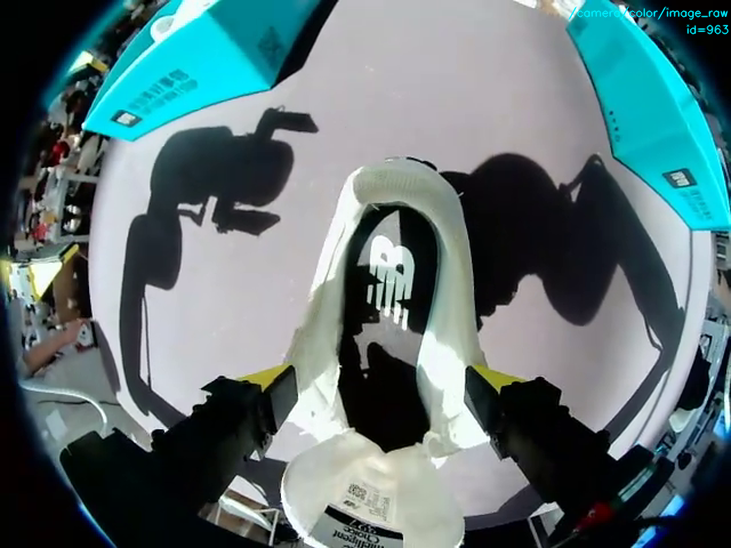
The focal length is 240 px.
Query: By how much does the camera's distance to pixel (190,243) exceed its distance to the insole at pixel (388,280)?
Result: 49 mm.
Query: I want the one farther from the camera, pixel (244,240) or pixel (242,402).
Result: Pixel (244,240).
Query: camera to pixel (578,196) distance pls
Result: 174 mm.
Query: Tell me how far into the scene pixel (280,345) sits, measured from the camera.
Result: 210 mm.
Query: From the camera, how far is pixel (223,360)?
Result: 219 mm.
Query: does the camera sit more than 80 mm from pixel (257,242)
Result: Yes.
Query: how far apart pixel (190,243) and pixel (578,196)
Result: 421 mm.
